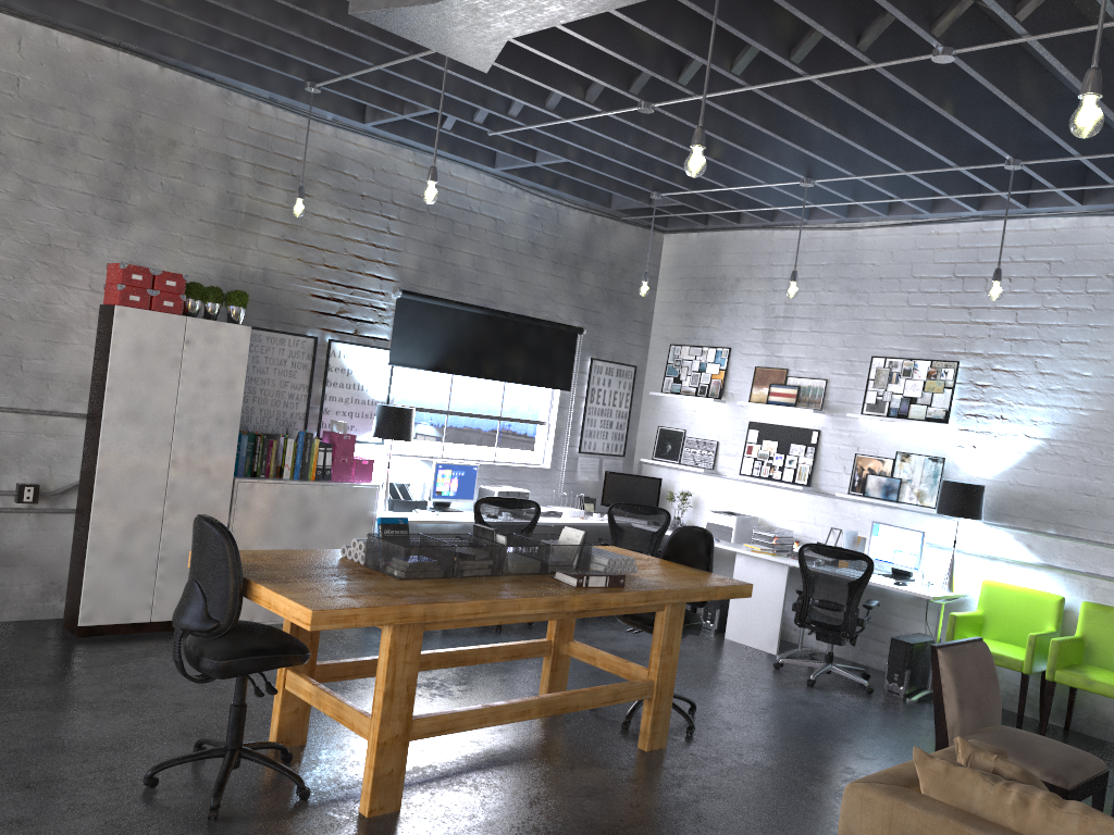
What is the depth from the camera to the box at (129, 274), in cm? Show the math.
Opposite edges: (106, 273), (152, 278)
Physical size across the line of sight ~ 29.1 cm
Size in pixels = sqrt((152 - 106)**2 + (278 - 273)**2) = 46 px
Focal length ~ 960 px
Depth = focal length * physical size / size in pixels = 960 * 29.1 / 46 = 607.3 cm
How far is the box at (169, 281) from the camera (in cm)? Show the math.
Opposite edges: (153, 279), (185, 285)
Physical size across the line of sight ~ 21.1 cm
Size in pixels = sqrt((185 - 153)**2 + (285 - 279)**2) = 33 px
Depth = focal length * physical size / size in pixels = 960 * 21.1 / 33 = 613.8 cm
